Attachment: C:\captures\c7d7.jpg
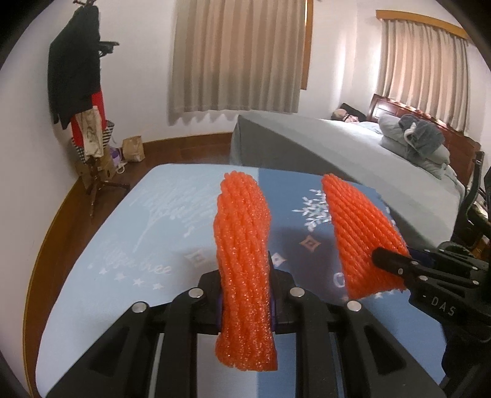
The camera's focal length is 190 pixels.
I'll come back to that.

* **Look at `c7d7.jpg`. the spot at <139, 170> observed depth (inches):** 61.4
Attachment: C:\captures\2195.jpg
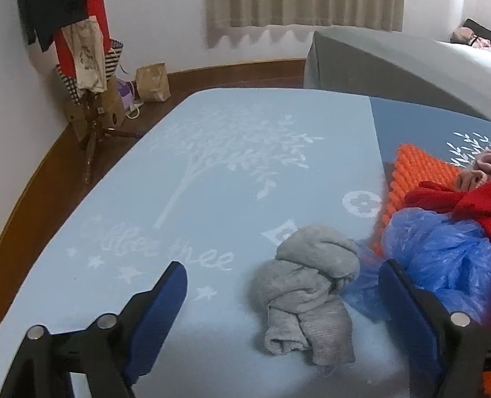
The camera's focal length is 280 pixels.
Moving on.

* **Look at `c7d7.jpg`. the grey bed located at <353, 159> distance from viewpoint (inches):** 30.2
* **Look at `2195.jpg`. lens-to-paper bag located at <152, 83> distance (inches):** 67.5
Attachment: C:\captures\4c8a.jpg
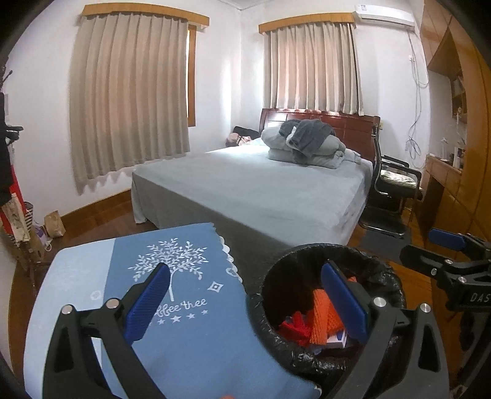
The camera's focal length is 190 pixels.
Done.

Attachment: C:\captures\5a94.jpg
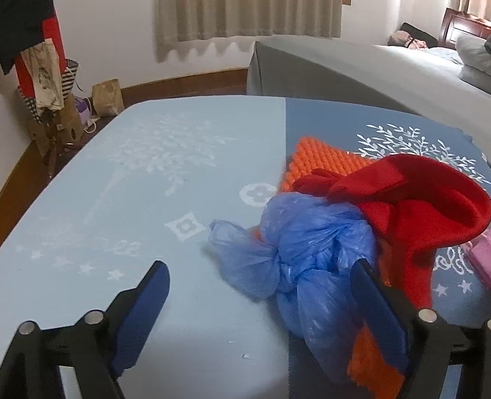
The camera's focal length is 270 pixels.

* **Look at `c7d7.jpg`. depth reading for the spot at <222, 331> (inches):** 2.5
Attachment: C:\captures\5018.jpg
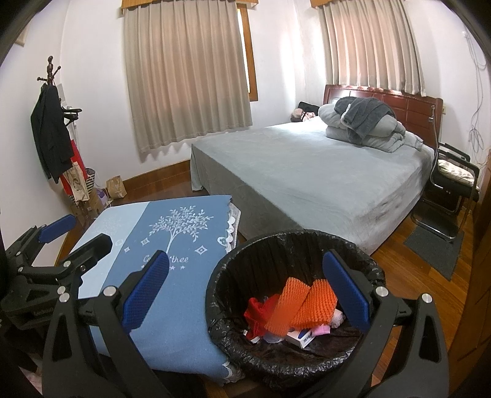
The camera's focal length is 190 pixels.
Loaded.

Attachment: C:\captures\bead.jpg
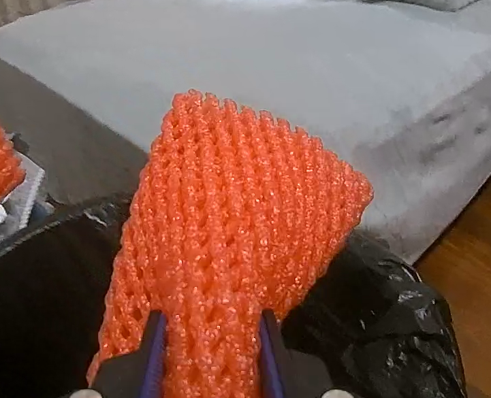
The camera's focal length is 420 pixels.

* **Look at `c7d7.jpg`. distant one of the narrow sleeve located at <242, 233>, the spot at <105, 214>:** spot at <105, 214>
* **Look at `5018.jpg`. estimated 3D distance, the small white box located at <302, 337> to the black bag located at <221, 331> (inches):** 7.4
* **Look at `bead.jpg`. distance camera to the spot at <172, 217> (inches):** 5.4
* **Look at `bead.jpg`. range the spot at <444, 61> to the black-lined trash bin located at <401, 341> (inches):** 28.0
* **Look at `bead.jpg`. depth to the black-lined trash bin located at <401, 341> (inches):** 7.8
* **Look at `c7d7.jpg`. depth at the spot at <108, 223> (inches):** 10.5
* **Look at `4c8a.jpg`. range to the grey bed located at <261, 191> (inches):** 38.3
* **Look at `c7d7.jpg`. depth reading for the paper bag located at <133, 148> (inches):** 62.7
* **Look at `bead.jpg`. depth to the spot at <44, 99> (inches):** 35.7
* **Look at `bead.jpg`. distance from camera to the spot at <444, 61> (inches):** 28.8
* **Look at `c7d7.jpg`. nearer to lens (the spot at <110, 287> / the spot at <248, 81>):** spot at <110, 287>
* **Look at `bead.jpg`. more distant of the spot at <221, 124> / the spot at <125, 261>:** spot at <221, 124>
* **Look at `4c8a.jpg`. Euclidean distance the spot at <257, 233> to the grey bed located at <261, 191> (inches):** 13.0
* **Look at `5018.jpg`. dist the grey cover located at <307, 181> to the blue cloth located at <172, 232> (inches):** 22.8
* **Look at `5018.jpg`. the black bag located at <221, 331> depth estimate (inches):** 9.4
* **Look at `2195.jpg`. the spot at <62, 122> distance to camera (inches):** 49.7
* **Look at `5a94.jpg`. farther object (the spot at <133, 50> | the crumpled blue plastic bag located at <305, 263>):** spot at <133, 50>
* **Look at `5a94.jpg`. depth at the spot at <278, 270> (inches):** 5.4
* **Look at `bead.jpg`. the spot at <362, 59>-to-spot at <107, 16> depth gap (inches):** 20.7
